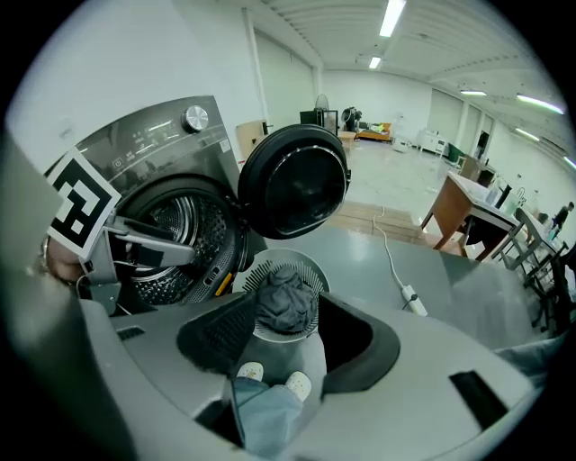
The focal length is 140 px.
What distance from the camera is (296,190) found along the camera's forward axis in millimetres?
450

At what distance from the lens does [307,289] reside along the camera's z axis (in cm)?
59.3

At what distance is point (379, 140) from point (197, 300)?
6217 mm

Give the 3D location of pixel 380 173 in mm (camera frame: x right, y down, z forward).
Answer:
(1758, -1043, 2181)

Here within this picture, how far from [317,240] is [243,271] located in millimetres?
538

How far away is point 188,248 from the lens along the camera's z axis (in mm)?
146

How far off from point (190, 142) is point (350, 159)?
10.670 ft

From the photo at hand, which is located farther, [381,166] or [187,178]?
[381,166]

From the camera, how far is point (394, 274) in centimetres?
64.9

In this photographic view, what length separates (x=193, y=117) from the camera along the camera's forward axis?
218 millimetres

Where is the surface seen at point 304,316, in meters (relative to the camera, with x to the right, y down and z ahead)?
(0.071, 0.373, 0.509)

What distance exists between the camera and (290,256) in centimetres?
56.3

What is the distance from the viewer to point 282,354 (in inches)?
18.29

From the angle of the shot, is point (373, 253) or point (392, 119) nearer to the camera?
point (373, 253)

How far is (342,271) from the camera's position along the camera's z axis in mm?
725

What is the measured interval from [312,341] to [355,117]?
18.463ft

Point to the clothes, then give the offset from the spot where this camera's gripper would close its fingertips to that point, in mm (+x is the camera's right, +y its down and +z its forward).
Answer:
[286, 302], offset (2, 259, 415)

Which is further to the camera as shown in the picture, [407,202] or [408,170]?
[408,170]
